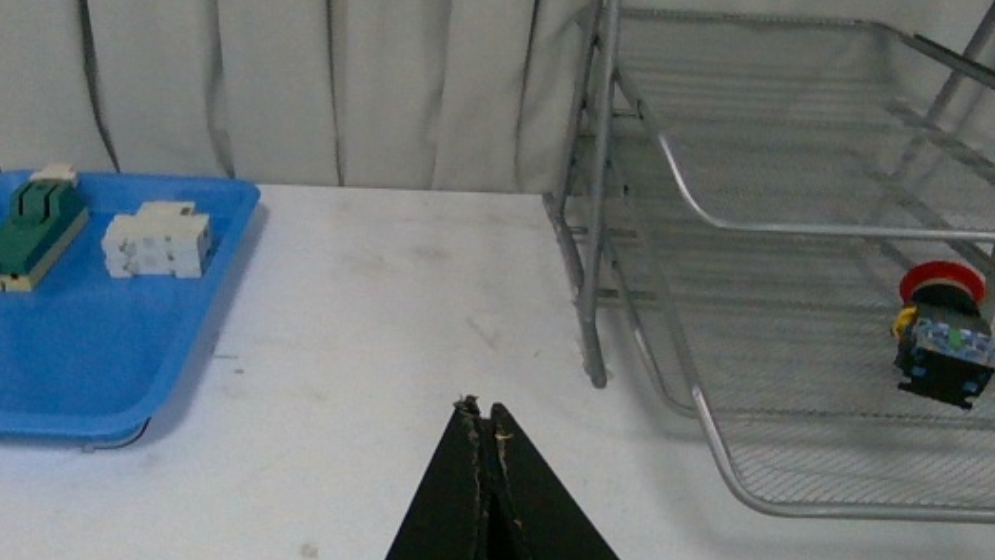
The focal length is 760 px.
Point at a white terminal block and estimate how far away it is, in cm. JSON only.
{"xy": [153, 240], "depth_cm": 59.8}
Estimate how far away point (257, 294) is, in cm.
59.8
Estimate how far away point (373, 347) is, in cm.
54.1
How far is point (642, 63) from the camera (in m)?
0.662
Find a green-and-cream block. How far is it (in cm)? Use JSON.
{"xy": [27, 233], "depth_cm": 60.9}
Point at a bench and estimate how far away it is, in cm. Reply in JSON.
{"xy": [366, 347], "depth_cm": 54.1}
